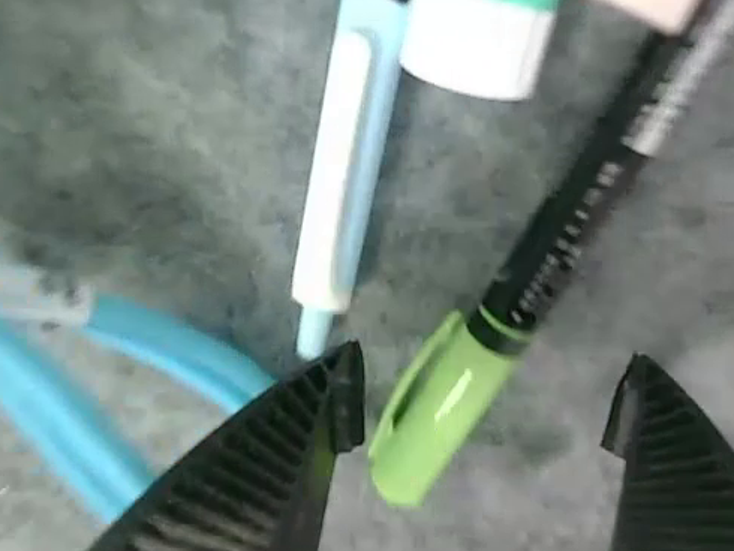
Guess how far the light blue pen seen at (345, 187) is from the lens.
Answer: about 0.109 m
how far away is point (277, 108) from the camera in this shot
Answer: about 0.113 m
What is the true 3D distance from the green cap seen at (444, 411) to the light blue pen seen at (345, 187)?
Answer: about 0.045 m
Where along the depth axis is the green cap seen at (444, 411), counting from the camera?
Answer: about 0.123 m
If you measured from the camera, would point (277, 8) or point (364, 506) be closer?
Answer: point (277, 8)
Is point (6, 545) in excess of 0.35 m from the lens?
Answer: no
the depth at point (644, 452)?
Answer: about 0.098 m
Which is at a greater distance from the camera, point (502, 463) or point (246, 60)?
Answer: point (502, 463)
